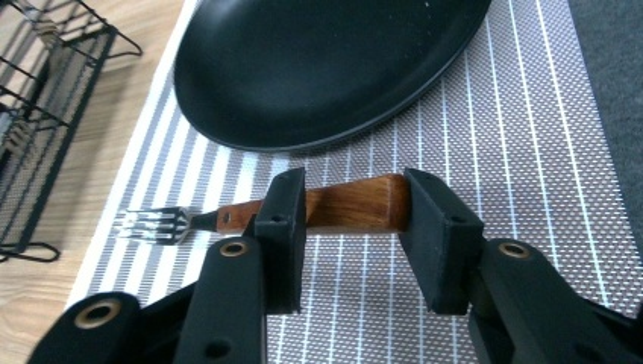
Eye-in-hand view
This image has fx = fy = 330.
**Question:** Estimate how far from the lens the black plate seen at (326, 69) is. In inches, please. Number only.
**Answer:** 8.1

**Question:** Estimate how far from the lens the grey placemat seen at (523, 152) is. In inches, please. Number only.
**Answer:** 5.9

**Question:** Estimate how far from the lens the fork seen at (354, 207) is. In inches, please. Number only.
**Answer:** 3.9

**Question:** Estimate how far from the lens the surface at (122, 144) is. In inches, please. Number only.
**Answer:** 10.7

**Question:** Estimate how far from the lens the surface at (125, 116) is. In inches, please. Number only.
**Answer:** 11.3

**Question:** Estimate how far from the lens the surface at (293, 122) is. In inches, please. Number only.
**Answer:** 7.6

